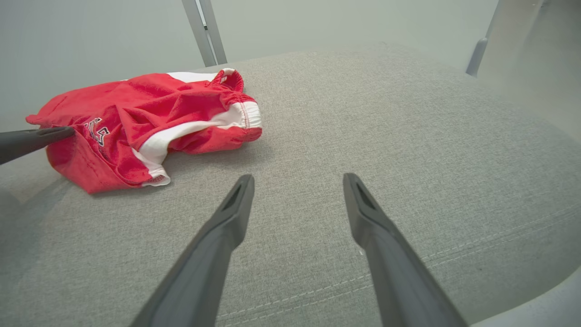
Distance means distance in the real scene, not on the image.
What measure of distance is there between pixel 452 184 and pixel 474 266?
0.070 meters

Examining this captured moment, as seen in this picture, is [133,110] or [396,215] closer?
[396,215]

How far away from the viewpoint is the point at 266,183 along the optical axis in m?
0.213

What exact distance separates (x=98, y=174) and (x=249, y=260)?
0.548 ft

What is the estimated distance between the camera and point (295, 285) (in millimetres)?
166

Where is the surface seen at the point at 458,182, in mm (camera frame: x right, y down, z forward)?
(156, 18, 203)

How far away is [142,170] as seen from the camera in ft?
0.705

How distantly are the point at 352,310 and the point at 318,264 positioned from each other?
3.9 cm

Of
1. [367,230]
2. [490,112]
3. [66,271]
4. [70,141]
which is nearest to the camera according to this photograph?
[367,230]

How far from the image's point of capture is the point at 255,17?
691 mm

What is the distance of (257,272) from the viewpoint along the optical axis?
17.0 centimetres

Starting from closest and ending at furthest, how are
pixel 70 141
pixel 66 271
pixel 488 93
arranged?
pixel 66 271 → pixel 70 141 → pixel 488 93

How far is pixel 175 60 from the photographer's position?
2.355 feet

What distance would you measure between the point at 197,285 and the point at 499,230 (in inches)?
9.29

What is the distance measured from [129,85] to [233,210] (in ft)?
1.277

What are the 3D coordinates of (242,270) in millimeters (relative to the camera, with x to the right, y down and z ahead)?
(-36, 83, 171)

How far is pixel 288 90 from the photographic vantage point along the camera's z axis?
32.7cm

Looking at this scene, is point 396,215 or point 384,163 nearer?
point 396,215

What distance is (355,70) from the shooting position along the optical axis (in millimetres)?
363

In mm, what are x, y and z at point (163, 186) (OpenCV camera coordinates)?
(-123, 24, 217)

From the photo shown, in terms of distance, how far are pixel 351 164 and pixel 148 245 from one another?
195 mm

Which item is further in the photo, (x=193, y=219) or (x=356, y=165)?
(x=356, y=165)

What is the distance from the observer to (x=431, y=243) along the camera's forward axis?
17.8cm
